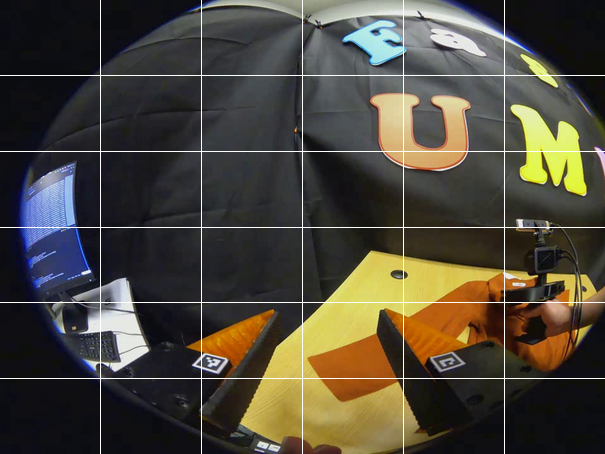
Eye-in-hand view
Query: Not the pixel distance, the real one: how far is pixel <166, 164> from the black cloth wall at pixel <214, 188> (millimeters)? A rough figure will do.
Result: 182 mm
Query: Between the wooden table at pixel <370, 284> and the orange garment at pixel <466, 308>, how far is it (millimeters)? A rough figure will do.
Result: 256 mm
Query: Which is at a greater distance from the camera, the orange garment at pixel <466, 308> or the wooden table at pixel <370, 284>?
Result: the wooden table
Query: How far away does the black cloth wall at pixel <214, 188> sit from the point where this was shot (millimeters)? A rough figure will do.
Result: 544 mm
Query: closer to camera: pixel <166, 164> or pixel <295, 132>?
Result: pixel <166, 164>
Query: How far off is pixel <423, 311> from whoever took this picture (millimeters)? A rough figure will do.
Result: 339 mm
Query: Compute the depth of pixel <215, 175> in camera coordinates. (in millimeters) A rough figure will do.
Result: 537 mm
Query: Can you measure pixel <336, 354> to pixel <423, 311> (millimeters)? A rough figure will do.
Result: 217 mm
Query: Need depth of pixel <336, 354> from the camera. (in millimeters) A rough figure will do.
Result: 279 mm
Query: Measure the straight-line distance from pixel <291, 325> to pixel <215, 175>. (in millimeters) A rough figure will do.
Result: 662 mm
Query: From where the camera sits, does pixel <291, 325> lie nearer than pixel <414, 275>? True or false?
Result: false
